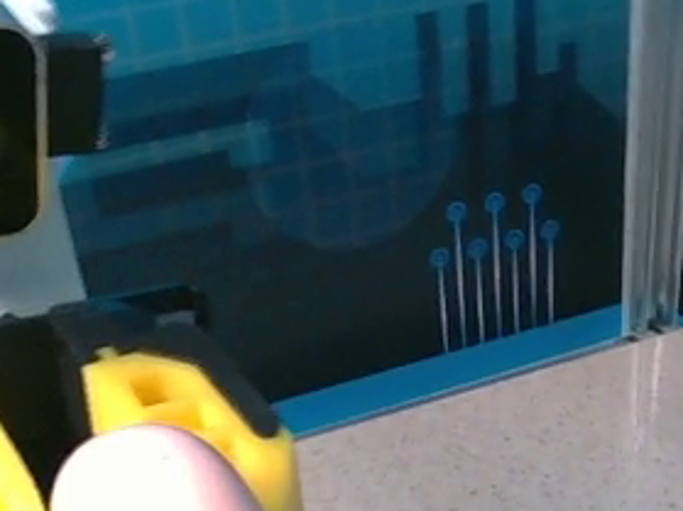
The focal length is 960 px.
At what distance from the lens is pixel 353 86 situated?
0.771 m

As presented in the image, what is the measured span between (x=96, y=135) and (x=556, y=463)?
0.587 meters

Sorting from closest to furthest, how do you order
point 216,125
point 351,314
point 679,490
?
1. point 679,490
2. point 216,125
3. point 351,314

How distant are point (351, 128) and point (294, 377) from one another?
0.739 feet

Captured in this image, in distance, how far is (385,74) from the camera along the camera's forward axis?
77.7 cm

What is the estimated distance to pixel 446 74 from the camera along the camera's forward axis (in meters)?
0.796

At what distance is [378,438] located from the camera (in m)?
0.763

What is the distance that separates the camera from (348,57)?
30.00 inches

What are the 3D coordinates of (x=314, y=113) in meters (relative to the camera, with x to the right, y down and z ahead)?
(-0.022, -0.111, 0.768)

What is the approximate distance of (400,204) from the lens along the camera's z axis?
2.701 ft

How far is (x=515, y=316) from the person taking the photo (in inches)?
35.72

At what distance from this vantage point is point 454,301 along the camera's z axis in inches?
34.55

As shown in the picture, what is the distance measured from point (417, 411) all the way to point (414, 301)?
4.47 inches

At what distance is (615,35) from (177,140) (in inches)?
15.21

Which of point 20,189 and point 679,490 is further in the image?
point 679,490

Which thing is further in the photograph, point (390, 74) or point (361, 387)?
point (361, 387)

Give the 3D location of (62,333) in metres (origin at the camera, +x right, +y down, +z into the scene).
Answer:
(-0.054, 0.015, 0.183)

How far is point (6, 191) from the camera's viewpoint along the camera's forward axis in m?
0.175

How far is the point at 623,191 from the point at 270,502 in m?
0.803

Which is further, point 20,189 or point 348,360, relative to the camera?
point 348,360

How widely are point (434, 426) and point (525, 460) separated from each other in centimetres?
8.4

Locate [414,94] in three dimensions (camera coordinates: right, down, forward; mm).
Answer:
(59, -130, 792)

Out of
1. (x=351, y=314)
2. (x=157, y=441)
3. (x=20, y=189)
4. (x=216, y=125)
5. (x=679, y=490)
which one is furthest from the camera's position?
(x=351, y=314)
